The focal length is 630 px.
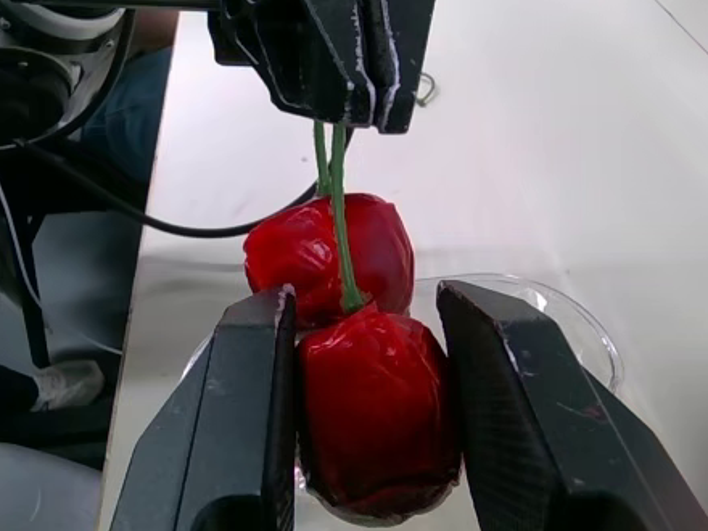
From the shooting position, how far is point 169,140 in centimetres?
44.2

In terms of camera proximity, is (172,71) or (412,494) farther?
(172,71)

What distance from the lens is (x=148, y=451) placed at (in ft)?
0.204

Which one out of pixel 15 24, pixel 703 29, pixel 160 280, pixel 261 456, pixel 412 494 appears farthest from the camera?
pixel 703 29

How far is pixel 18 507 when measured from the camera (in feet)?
1.262

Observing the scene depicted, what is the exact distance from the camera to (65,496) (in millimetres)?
401

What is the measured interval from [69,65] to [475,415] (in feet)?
0.910

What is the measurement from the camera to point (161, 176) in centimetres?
41.6

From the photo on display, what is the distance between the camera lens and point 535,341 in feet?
0.243

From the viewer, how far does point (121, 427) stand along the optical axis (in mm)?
295

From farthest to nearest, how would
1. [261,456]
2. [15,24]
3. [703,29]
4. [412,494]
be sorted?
[703,29]
[15,24]
[412,494]
[261,456]

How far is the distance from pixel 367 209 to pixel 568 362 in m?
0.044

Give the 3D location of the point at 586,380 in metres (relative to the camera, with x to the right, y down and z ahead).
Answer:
(0.025, 0.012, 0.069)

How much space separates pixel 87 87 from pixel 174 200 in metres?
0.099

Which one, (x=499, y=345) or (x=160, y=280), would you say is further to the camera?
(x=160, y=280)

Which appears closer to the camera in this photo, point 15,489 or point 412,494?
point 412,494

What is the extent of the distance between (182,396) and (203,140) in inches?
15.43

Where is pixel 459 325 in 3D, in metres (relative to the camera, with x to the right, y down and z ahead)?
(0.015, 0.008, 0.089)

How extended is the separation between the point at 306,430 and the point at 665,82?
42.0cm

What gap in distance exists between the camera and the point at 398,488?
0.081 metres

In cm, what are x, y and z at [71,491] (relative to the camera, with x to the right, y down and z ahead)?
(-18.5, 14.8, 40.5)

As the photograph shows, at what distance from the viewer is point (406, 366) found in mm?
81
